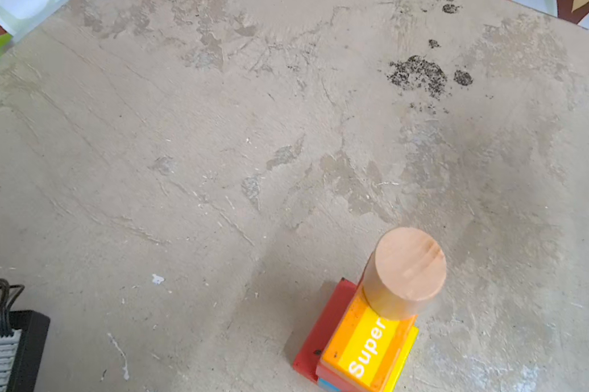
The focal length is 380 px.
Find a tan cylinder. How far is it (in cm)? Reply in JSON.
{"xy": [406, 265], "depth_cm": 14.9}
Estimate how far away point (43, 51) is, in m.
0.33
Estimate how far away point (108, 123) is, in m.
0.31
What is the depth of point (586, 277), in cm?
28.9
